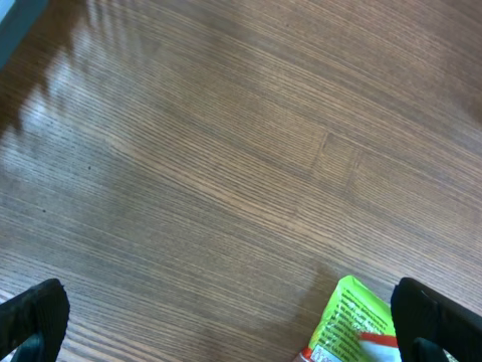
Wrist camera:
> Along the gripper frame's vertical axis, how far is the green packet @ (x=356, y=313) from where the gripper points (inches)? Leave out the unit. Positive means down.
5.3
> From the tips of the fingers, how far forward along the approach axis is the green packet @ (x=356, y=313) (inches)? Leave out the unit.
4.5
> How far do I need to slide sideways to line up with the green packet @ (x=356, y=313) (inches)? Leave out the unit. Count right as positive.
3.9
